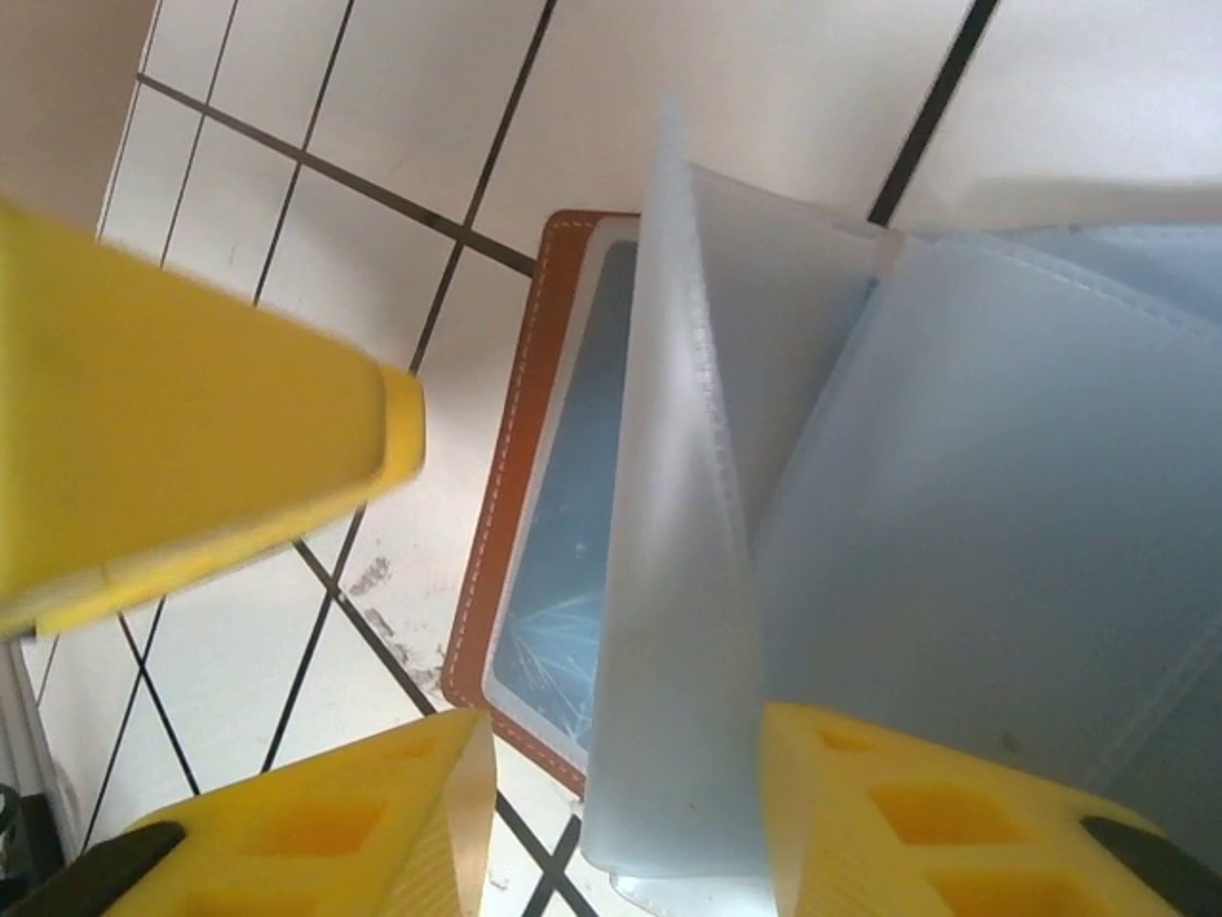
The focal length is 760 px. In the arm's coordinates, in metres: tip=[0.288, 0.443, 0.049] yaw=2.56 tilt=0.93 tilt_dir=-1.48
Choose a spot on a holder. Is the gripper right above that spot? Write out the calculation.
Holder: pixel (501, 516)
Where the gripper would land: (645, 741)
Offset right in the image ≈ -0.054 m
Offset up in the image ≈ 0.038 m
Image right, in the arm's axes = (cos(yaw), sin(yaw)) = (cos(2.56), sin(2.56)) = (-0.836, 0.549)
Image up, in the arm's axes = (-sin(yaw), cos(yaw)) = (-0.549, -0.836)
Move = offset right · image right + offset up · image up = -0.054 · (-0.836, 0.549) + 0.038 · (-0.549, -0.836) = (0.024, -0.061) m
Target = tip + move = (0.288, 0.443) + (0.024, -0.061) = (0.312, 0.382) m
Distance to move = √(0.024² + (-0.061)²) = 0.066 m
Lined up (within 0.02 m)? 0.066 ≥ 0.02, so no
